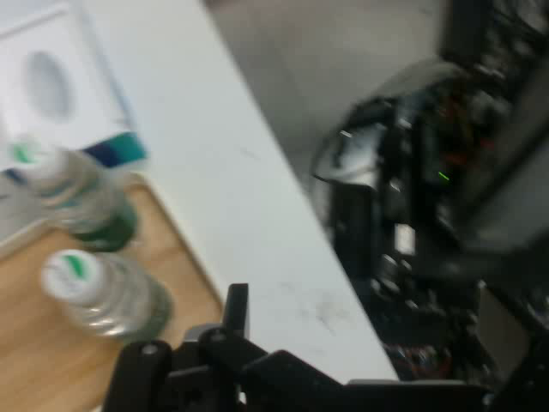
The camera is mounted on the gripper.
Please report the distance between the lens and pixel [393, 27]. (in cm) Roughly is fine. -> 145
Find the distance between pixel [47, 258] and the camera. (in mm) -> 506
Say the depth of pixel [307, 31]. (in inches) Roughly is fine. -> 58
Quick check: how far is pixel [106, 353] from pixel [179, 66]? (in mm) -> 308
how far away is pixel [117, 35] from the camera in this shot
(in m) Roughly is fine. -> 0.59
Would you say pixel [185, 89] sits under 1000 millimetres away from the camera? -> yep
